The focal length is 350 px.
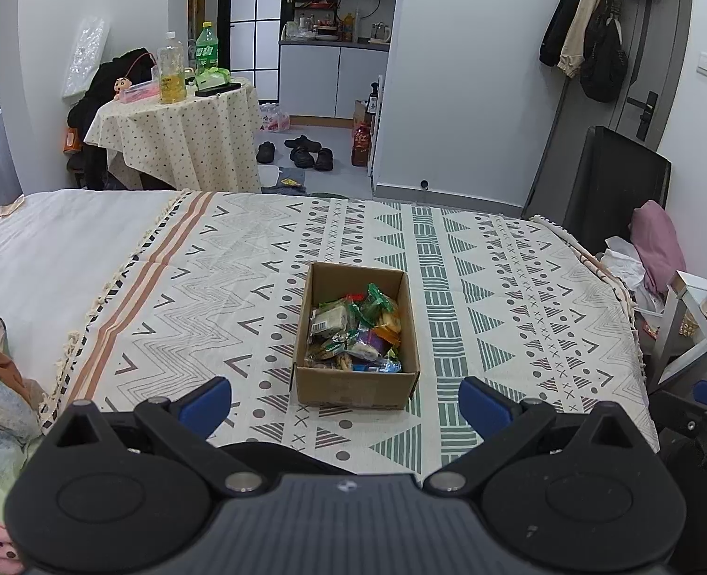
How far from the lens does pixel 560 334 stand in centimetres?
59.0

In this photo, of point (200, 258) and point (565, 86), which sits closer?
point (200, 258)

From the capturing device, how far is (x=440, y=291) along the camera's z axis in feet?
2.15

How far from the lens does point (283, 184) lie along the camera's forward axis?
185.3 cm

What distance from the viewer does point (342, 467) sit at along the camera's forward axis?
1.296ft

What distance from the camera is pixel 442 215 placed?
0.87m

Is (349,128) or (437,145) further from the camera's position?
(349,128)

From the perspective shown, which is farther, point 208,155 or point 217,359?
point 208,155

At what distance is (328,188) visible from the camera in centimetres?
186.6

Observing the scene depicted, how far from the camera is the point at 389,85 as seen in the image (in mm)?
1507

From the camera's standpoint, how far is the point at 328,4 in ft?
7.43

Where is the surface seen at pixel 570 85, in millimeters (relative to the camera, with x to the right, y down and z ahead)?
(1098, -1022, 1275)

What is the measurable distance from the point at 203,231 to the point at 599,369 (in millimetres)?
887

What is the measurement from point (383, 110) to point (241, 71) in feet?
6.74

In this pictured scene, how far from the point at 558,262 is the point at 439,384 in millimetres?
503

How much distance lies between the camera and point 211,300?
0.58 metres

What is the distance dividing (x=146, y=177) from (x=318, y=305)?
1.03 m

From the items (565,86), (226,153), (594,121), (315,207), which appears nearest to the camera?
(315,207)

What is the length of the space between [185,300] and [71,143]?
1.37m

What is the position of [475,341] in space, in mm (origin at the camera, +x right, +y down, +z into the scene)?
(207, 91, 563)

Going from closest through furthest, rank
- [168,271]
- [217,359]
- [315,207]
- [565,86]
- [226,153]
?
1. [217,359]
2. [168,271]
3. [315,207]
4. [226,153]
5. [565,86]

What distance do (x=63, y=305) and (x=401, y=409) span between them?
2.185 ft

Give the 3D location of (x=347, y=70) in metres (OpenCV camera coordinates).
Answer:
(-0.041, -1.708, 2.360)
